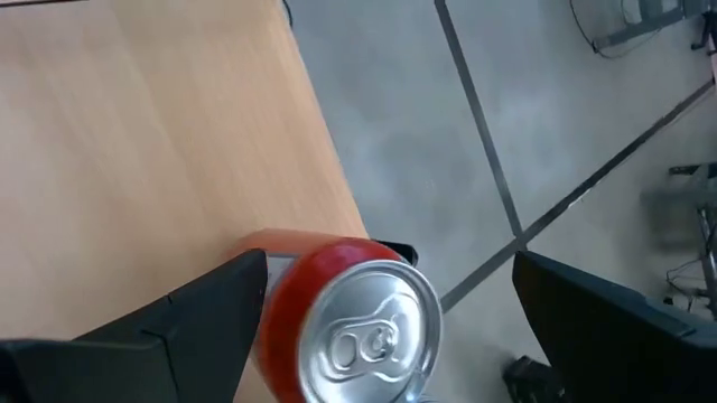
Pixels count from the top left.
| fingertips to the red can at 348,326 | 24 millimetres. |
